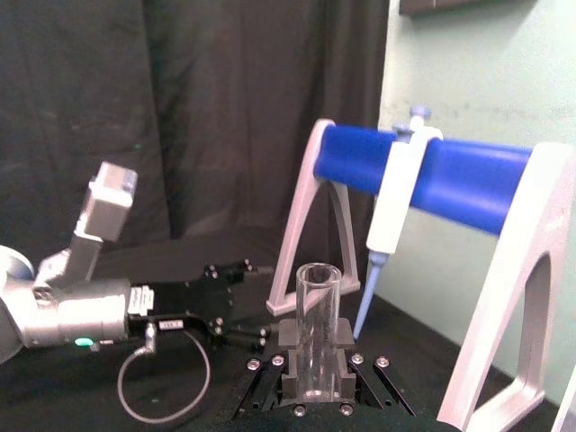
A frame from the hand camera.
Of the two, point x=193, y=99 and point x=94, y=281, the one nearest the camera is point x=94, y=281.
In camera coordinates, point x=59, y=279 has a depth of 282 mm.
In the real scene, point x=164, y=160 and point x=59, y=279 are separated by 469 mm, point to point.
